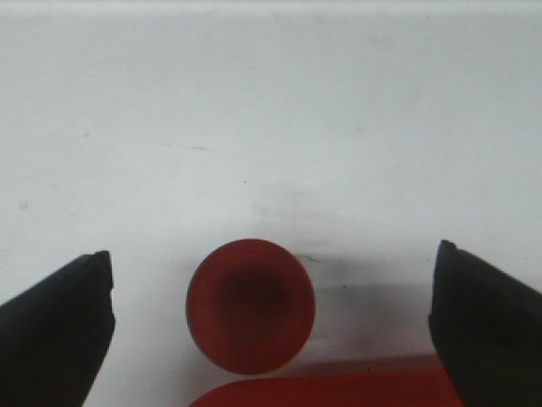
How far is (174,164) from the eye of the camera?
0.208 metres

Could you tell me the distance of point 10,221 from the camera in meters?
0.199

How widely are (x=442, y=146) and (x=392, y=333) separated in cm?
8.9

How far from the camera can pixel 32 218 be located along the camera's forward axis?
20.0cm

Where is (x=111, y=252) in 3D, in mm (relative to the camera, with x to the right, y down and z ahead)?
(-68, 21, 199)

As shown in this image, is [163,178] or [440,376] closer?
[440,376]

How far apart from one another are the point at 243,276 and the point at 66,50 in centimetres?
15.5

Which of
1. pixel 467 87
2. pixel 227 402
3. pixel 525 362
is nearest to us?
pixel 525 362

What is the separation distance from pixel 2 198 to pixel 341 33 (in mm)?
174

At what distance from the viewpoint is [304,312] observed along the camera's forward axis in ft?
0.418

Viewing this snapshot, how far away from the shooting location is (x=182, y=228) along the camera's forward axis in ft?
0.665

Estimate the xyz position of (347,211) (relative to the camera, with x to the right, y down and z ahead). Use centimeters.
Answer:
(3.5, 0.4, 20.8)

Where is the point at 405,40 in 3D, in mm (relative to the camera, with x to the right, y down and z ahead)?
(67, -82, 227)

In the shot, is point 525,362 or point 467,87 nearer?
point 525,362

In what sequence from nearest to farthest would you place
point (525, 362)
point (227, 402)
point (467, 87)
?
1. point (525, 362)
2. point (227, 402)
3. point (467, 87)

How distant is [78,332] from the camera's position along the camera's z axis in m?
0.098

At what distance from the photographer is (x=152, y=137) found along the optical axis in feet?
0.688

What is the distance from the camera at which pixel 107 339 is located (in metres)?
0.113

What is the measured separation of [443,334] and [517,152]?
0.143m

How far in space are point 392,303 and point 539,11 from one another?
0.558ft

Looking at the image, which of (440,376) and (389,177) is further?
(389,177)

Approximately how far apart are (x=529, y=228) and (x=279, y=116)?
4.91 inches

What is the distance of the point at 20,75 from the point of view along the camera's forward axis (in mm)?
211
